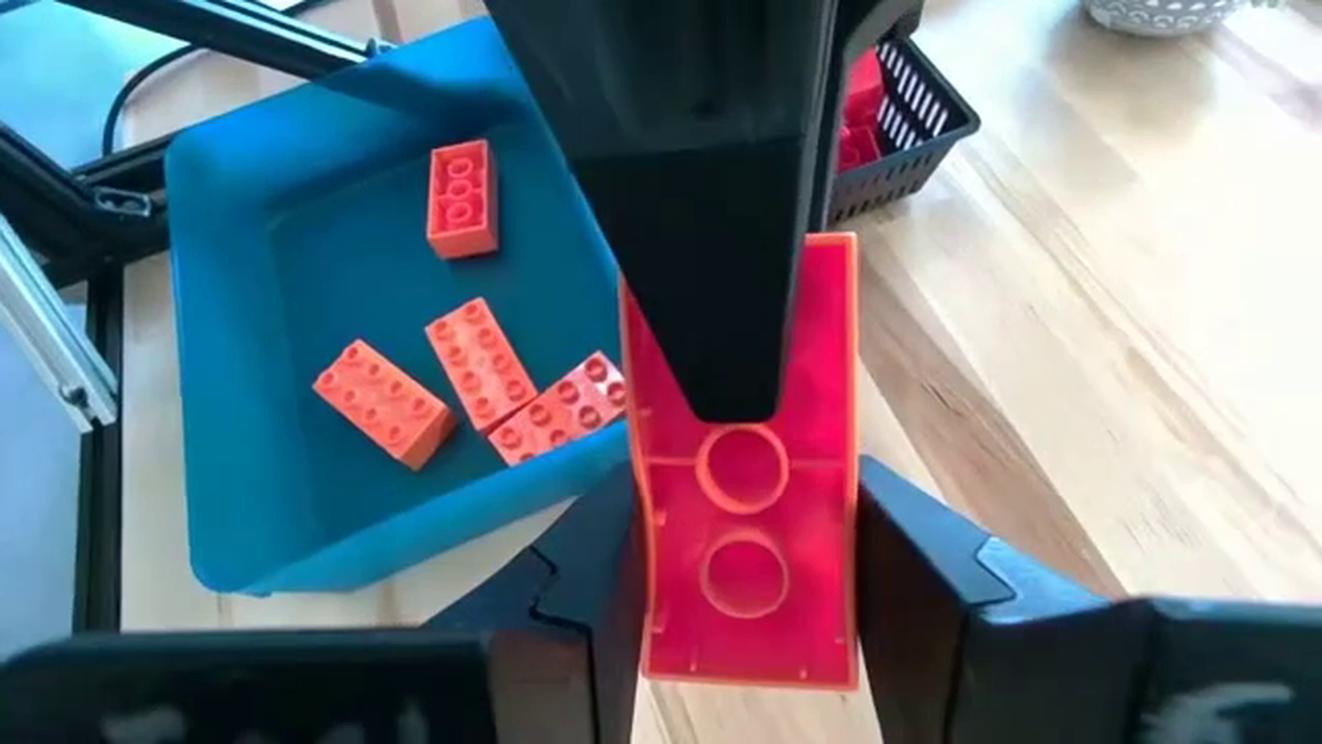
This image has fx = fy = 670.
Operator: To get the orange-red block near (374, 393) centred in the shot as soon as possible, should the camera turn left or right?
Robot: Left
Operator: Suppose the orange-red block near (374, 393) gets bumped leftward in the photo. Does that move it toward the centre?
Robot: No
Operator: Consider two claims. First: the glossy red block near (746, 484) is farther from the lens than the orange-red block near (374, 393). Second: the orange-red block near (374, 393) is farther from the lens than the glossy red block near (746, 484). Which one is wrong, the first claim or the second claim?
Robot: The first claim
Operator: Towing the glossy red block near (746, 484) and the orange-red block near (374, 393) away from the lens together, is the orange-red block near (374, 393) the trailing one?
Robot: No
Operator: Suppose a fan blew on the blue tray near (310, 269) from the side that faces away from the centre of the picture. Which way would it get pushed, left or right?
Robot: Right
